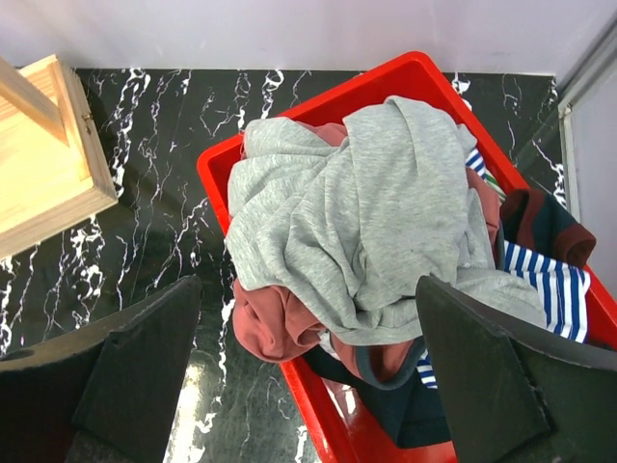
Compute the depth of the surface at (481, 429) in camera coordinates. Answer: 9.5 cm
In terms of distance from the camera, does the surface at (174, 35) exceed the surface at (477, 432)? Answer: yes
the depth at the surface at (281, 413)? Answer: 40.7 cm
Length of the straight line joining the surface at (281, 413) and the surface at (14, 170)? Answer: 50.6 cm
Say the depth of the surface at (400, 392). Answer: 35.0 cm
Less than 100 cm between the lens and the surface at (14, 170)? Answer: yes
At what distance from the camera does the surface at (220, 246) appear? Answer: 47.3 cm
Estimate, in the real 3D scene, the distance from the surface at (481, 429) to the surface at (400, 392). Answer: 27.6 cm
